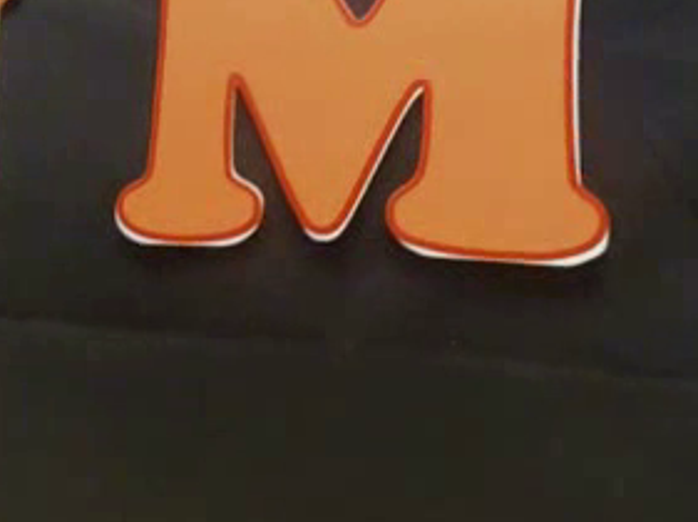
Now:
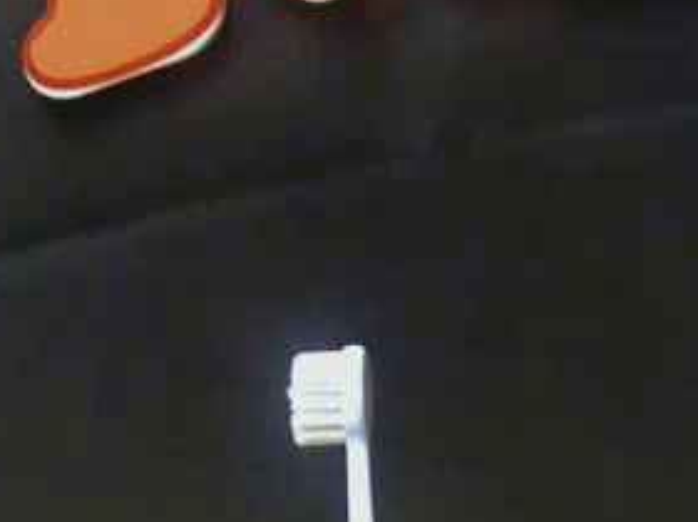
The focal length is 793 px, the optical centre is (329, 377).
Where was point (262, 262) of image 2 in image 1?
[226, 381]
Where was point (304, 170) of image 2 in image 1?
[274, 331]
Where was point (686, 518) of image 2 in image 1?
out of view
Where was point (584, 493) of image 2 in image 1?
out of view
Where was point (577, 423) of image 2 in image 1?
out of view
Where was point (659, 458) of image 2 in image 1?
out of view
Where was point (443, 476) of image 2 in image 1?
out of view
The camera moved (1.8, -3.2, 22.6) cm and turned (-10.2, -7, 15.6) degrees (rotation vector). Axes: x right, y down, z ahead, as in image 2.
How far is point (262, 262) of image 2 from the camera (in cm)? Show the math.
Match in image 1: (226, 381)
Lens distortion: too large to triangulate
Estimated depth ≈ 38.7 cm
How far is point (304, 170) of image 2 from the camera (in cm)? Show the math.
Match in image 1: (274, 331)
Lens distortion: too large to triangulate
Estimated depth ≈ 36.2 cm
